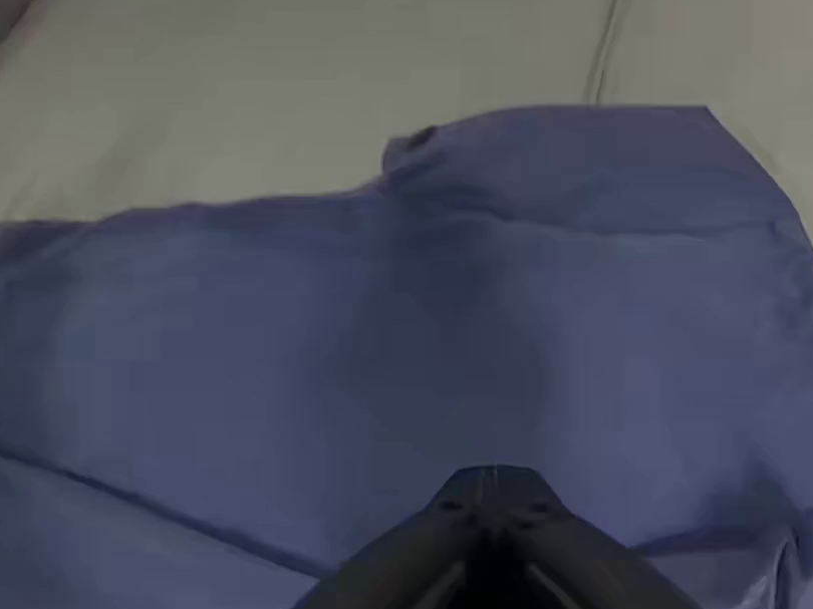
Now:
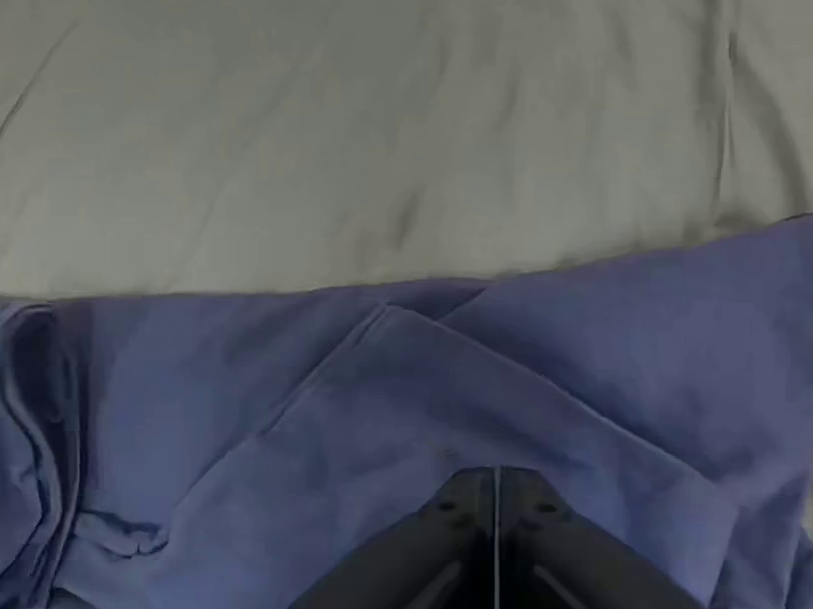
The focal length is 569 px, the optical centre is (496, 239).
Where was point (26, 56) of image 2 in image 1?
out of view
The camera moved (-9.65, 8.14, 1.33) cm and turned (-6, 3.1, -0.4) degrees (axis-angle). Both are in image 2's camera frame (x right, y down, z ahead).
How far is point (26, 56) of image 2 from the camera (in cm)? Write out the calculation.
Match in image 1: out of view, so can't triangulate
Estimated depth ≈ 37.6 cm
